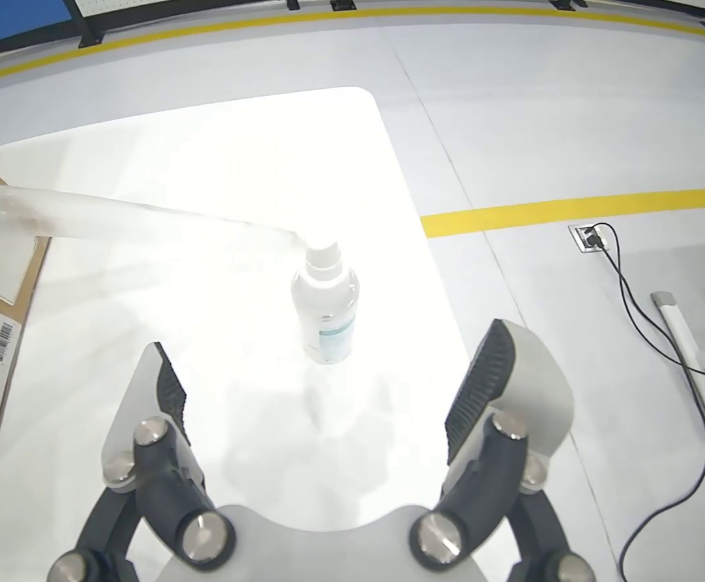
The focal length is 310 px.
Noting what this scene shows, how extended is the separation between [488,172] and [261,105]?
1088 millimetres

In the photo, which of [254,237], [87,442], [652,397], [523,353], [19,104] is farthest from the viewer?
[19,104]

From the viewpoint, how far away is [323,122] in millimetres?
383

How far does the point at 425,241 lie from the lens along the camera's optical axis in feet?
1.017

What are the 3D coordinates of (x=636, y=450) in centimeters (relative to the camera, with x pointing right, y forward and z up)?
(71.7, 75.9, -40.1)

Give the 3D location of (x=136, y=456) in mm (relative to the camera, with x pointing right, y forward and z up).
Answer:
(-52, 70, -40)

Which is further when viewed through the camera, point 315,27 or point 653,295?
point 315,27

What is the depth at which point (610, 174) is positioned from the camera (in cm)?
129.0

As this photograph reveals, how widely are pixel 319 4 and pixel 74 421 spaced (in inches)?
93.42

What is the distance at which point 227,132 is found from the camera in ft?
1.222

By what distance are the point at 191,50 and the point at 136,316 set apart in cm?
188.8

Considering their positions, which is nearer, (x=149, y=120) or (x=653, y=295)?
(x=149, y=120)

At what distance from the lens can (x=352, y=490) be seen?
212 mm

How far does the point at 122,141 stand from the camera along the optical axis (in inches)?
14.32

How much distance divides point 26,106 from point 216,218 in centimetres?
187.4

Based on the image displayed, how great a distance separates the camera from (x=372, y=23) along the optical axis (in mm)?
1748

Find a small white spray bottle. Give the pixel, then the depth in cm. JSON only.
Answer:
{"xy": [324, 310], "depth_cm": 17.0}

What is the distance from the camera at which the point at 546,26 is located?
73.15 inches
